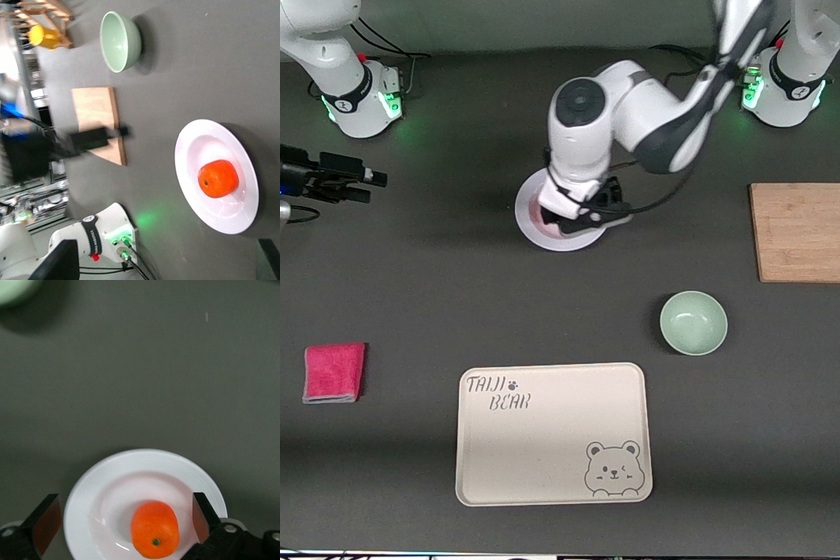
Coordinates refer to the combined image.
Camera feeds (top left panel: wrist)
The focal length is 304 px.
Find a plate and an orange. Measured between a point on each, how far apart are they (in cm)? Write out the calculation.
Plate: at (199, 154), depth ~ 61.2 cm
Orange: at (217, 179), depth ~ 51.9 cm
Difference in the image plane ~ 4.8 cm
Depth difference = 61.2 - 51.9 = 9.3 cm
Total distance = sqrt(difference in the image plane**2 + depth difference**2) = sqrt(4.8**2 + 9.3**2) = 10.5 cm
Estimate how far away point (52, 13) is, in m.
1.072
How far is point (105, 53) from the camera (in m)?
0.739
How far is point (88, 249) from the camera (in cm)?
94.1
